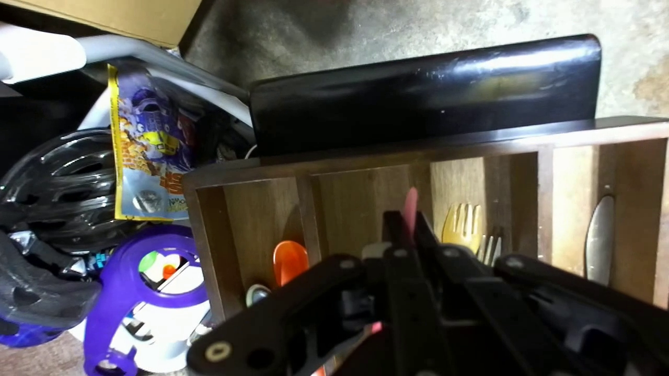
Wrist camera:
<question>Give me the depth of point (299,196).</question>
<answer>22.8 cm</answer>
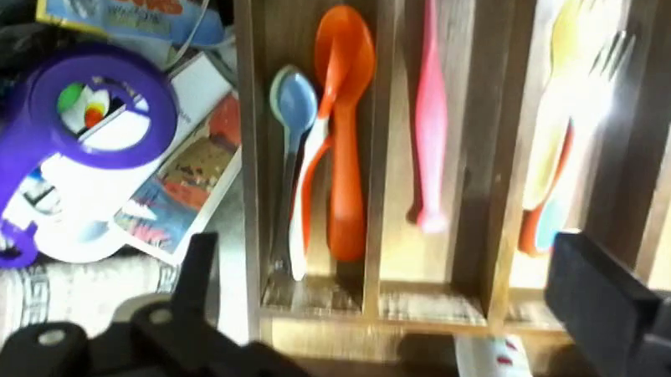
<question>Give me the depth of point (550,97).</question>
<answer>34.0 cm</answer>
